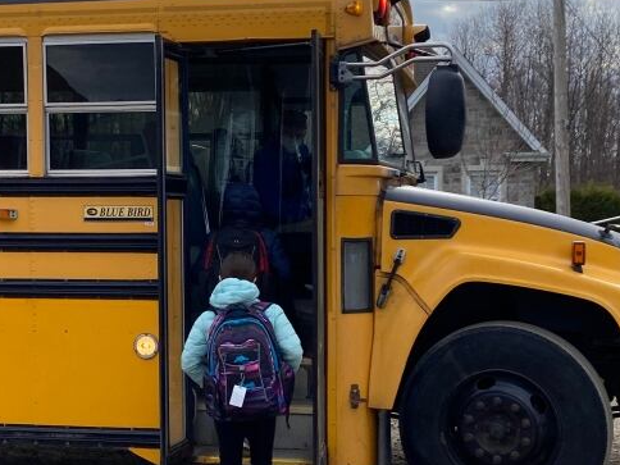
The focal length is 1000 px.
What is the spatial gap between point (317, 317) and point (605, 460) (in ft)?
5.00

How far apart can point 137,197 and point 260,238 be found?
705 mm

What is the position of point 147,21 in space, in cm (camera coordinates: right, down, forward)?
(-81, -105, 502)

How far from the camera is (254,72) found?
5492 millimetres

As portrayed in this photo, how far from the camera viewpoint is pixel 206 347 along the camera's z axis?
4454mm

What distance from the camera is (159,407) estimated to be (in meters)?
4.97

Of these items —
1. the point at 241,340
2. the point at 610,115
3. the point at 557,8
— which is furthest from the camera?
the point at 610,115

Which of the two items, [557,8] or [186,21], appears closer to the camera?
[186,21]

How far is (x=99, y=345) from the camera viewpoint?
5.05 metres

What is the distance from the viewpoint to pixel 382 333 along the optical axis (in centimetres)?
491

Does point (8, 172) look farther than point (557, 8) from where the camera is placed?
No

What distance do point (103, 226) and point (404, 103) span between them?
6.65 ft

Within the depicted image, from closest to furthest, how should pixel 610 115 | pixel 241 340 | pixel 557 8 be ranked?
1. pixel 241 340
2. pixel 557 8
3. pixel 610 115

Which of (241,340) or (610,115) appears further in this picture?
(610,115)

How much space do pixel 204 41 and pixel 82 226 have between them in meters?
1.11

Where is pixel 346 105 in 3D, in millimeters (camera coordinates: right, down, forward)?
(180, -627, 5005)

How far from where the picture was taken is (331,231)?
16.0 ft

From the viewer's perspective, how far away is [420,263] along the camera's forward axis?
4909 mm

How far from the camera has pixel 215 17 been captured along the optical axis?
4971 millimetres

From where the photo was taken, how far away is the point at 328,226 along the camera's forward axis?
16.1 ft

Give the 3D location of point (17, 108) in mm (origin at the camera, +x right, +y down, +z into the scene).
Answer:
(-1481, -628, 5064)

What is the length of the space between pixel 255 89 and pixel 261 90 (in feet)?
0.12

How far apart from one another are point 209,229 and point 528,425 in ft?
6.76
